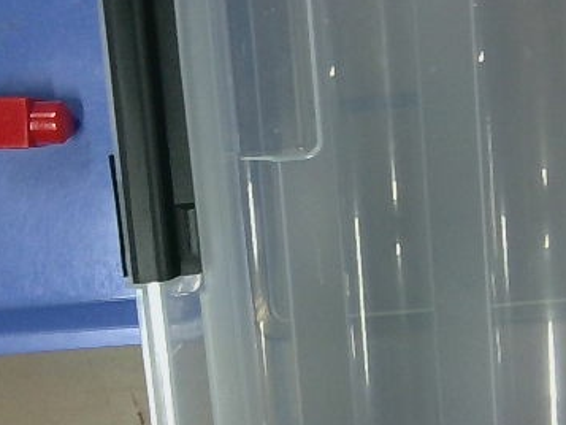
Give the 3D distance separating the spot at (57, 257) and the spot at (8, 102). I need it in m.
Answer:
0.107 m
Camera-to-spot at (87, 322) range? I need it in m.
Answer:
0.487 m
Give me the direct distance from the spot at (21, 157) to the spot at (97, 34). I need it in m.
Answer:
0.096 m
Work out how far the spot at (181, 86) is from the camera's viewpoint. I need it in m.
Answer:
0.311 m
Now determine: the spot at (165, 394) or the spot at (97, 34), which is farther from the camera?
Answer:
the spot at (97, 34)
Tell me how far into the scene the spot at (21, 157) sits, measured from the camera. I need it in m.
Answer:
0.493 m
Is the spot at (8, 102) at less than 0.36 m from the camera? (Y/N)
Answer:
N
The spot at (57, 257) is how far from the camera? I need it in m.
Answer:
0.499 m
